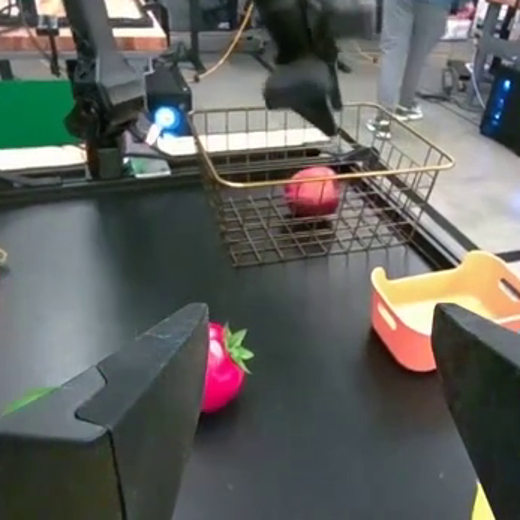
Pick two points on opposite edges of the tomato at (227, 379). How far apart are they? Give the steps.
Physical size ≈ 5.7 cm
Edges: (225, 405), (231, 332)
Size in the image = √((231 − 225)² + (405 − 332)²) = 73 px
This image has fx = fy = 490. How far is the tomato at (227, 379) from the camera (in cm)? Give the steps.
Distance = focal length × physical size / size in the image = 490 × 5.7 / 73 = 38.3 cm
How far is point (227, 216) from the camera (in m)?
0.656
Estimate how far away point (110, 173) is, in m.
0.676
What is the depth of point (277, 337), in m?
0.477
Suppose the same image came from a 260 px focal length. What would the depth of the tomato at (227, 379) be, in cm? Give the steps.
Distance = focal length × physical size / size in the image = 260 × 5.7 / 73 = 20.3 cm
